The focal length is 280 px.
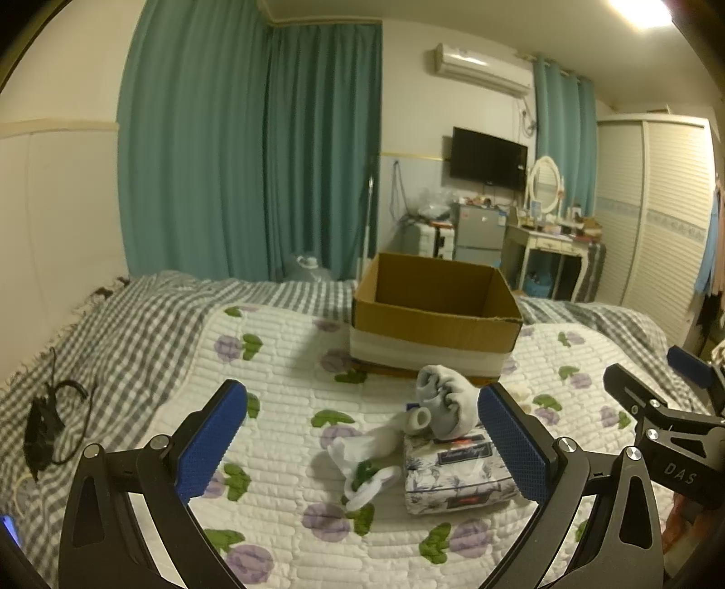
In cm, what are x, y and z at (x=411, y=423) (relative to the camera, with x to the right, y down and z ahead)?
(4.7, 10.8, 23.5)

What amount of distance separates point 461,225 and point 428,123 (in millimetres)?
890

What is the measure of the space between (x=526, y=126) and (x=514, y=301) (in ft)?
8.039

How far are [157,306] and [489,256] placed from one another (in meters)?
1.983

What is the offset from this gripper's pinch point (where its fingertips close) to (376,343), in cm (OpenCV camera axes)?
(2.1, 1.3, 21.4)

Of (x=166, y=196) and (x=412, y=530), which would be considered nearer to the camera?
(x=412, y=530)

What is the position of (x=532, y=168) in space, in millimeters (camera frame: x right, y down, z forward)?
(1497, -1174, 1873)

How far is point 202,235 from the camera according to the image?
3.828 ft

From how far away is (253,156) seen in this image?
5.461ft

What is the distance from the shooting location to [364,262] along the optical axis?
213.9 cm

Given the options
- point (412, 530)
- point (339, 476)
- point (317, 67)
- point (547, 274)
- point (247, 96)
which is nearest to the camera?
point (412, 530)

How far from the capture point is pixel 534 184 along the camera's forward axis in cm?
191.0

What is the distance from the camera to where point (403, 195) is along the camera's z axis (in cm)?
204.9

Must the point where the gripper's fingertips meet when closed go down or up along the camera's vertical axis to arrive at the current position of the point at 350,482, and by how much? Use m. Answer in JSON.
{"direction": "down", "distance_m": 0.129}

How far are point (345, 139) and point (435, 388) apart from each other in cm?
216.8

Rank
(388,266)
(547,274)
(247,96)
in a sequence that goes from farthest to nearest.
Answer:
(547,274)
(247,96)
(388,266)

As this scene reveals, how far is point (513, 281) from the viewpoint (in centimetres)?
203.7

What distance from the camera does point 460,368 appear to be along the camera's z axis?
337 millimetres

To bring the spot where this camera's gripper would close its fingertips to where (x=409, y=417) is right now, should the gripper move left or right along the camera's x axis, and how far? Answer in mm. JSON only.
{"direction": "right", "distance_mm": 47}

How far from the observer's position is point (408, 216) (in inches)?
82.58

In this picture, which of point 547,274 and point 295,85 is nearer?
point 295,85

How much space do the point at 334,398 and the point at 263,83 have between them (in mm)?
2291

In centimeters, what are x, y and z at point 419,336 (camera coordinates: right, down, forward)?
(7.2, 3.8, 32.5)

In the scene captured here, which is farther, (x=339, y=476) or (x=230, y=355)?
(x=230, y=355)

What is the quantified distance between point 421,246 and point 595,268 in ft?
5.561

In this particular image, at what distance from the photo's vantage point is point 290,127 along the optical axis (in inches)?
71.78

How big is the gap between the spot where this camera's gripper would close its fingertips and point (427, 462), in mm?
155
